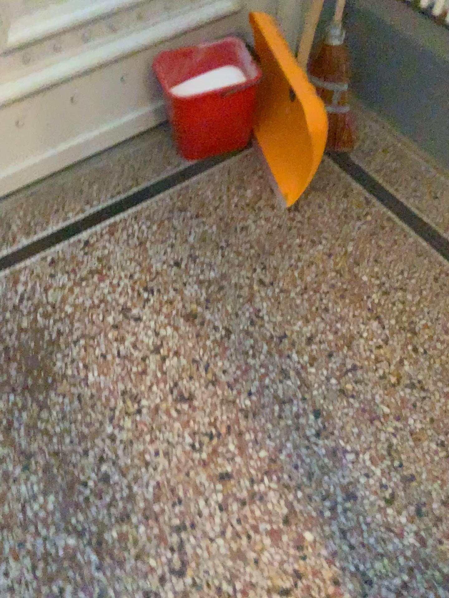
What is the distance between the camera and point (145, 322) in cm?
135

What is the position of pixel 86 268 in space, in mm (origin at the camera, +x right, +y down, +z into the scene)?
(-399, -71, 1442)

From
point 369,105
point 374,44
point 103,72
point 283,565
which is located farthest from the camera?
point 369,105

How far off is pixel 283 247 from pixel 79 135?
75 centimetres

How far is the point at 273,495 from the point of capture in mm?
1100

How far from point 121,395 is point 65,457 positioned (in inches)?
7.5

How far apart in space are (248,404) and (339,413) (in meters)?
0.22

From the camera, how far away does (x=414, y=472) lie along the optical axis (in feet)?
3.67

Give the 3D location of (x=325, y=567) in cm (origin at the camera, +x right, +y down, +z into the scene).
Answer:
(21, 57, 102)

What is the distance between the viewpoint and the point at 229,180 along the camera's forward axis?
5.32 feet

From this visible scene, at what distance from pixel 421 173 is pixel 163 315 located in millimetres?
957

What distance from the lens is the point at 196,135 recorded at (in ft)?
5.17

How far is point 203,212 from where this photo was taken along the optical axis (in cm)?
155

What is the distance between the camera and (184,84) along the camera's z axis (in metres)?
1.63

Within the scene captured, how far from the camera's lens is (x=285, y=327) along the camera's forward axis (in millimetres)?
1324

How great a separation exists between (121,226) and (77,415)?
0.59 m

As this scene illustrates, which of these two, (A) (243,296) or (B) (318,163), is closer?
(A) (243,296)

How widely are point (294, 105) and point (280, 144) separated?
0.41ft

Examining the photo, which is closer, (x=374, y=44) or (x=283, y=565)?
(x=283, y=565)

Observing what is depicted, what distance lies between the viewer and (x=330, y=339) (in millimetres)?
1304

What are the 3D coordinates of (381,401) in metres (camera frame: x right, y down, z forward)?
(0.38, 0.27, 1.21)

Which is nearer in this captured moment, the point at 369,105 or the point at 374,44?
the point at 374,44

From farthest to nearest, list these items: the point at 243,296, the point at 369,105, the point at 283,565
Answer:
the point at 369,105 > the point at 243,296 > the point at 283,565
